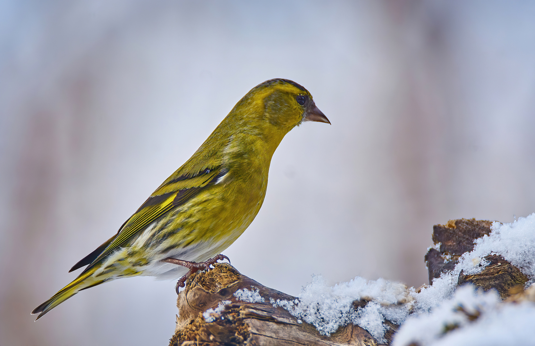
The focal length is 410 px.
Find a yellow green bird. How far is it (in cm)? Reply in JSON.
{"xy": [200, 194], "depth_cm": 13.0}
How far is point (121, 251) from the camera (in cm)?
13.1
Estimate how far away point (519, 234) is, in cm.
10.4
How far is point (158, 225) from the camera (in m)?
0.13
